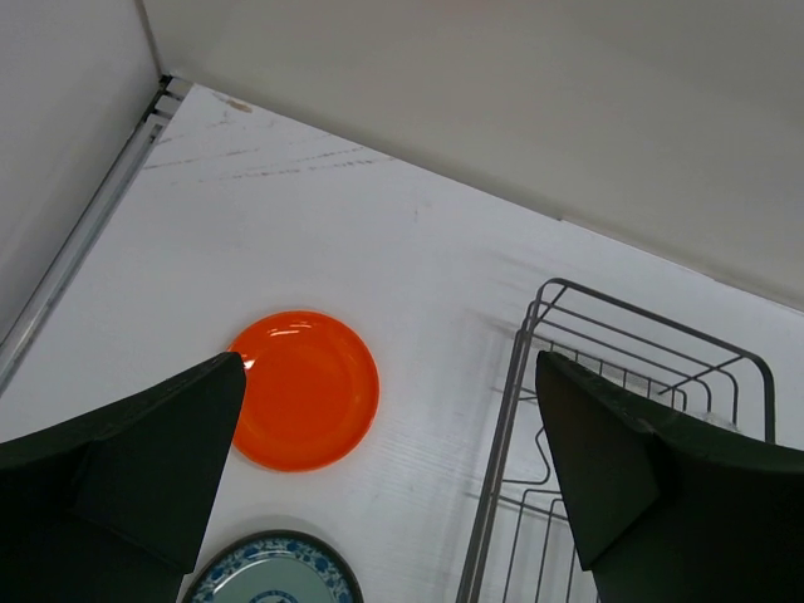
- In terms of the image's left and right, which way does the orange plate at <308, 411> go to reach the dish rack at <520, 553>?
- Right.
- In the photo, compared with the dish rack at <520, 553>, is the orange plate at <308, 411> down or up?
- Up.
